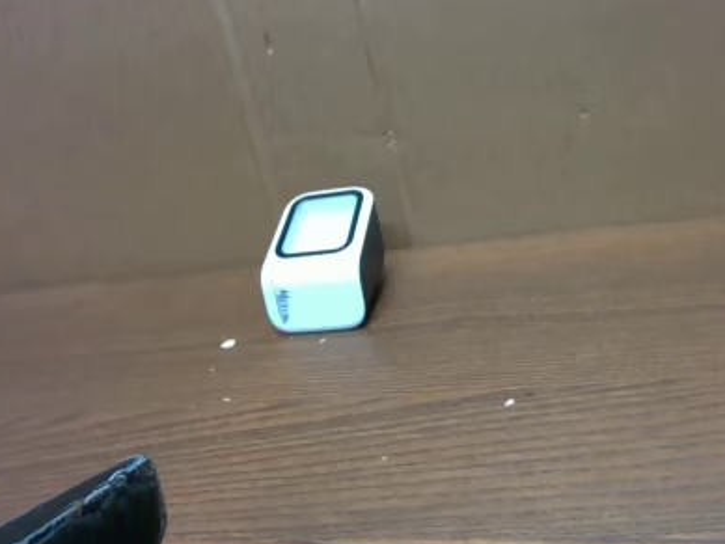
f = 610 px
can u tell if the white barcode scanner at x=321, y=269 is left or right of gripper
left
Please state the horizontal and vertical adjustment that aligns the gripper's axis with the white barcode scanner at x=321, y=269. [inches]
left: 4.4; down: 5.4
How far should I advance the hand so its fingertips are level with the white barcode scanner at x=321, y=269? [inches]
15.2
